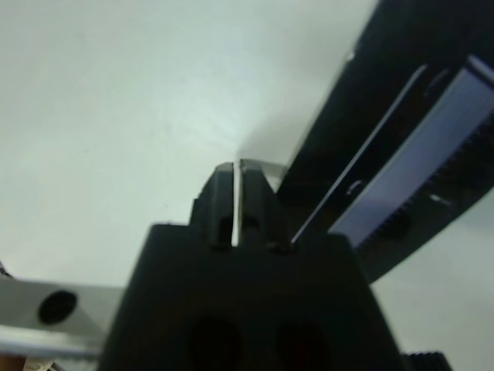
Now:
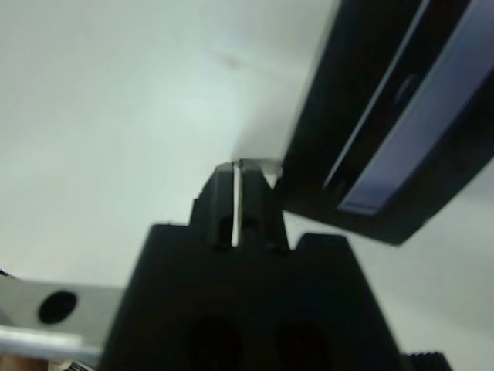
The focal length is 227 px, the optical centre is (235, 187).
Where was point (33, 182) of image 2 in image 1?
[82, 214]
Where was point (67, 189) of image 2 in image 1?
[111, 226]
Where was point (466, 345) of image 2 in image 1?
out of view
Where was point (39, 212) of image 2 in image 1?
[77, 235]
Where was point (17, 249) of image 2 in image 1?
[39, 257]
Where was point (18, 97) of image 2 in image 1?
[95, 157]
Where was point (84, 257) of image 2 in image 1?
[104, 278]
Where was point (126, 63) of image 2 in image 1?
[195, 161]
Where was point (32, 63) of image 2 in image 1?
[116, 141]
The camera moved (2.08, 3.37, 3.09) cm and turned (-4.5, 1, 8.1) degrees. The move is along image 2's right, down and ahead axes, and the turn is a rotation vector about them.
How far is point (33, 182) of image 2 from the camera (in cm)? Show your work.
In image 1: (82, 214)
Lens distortion: small
With the camera's turn undone = (82, 214) rotated by (4.5, -1, -8.1) degrees = (82, 218)
Shift in x = 82 − 33 = 49 px
Pixels from centre = 82 − 235 = -153 px
Depth = (focal length × move right − pixels from centre × move ahead) ÷ shift = (227 × 2.08 − (-153) × 3.09) ÷ 49 = (472.16 − (-472.77)) ÷ 49 = 944.93 ÷ 49 = 19.3 cm
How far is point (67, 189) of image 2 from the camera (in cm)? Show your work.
In image 1: (111, 226)
Lens distortion: small
With the camera's turn undone = (111, 226) rotated by (4.5, -1, -8.1) degrees = (113, 225)
Shift in x = 113 − 67 = 46 px
Pixels from centre = 113 − 235 = -122 px
Depth = (focal length × move right − pixels from centre × move ahead) ÷ shift = (227 × 2.08 − (-122) × 3.09) ÷ 46 = (472.16 − (-376.98)) ÷ 46 = 849.14 ÷ 46 = 18.5 cm
